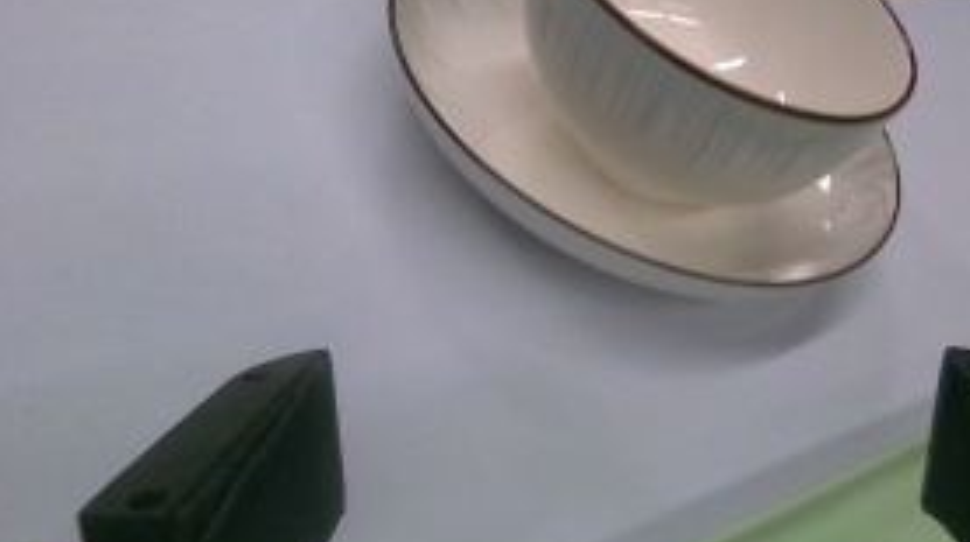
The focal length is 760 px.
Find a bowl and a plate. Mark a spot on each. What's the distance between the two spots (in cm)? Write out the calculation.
Bowl: at (793, 68), depth ~ 24.6 cm
Plate: at (765, 246), depth ~ 25.0 cm
Gap in the image plane ~ 5.8 cm
Depth gap = 25.0 - 24.6 = 0.4 cm
Distance = sqrt(gap in the image plane**2 + depth gap**2) = sqrt(5.8**2 + 0.4**2) = 5.8 cm
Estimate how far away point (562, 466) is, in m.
0.192
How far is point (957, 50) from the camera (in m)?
0.433
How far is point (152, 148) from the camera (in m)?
0.204
